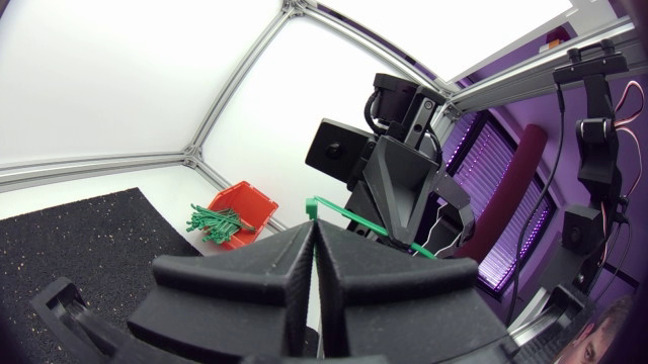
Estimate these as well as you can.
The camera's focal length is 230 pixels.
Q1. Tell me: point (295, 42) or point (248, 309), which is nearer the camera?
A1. point (248, 309)

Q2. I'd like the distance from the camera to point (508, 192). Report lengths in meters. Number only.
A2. 1.773

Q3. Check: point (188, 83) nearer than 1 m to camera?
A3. Yep.

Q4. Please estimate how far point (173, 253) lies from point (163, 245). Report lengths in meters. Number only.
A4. 0.028

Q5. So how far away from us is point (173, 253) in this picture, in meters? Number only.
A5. 0.397

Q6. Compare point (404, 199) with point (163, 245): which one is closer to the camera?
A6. point (404, 199)

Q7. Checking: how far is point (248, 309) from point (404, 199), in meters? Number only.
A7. 0.122

